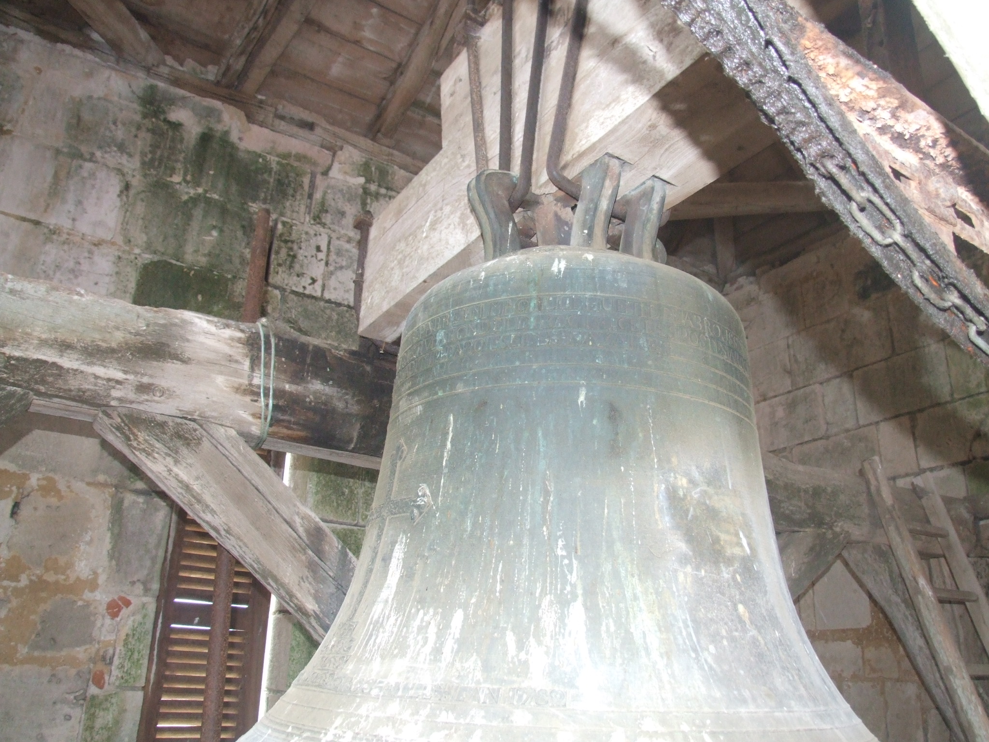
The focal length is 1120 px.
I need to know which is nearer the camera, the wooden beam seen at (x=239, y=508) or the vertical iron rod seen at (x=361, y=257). wooden beam
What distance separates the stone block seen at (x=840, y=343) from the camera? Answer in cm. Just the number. 458.9
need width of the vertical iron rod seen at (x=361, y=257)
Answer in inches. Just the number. 1.2
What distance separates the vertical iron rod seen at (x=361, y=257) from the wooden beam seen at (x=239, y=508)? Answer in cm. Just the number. 117.8
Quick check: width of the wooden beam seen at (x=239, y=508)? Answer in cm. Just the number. 21.8
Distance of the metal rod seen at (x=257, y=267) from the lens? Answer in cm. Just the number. 357.6
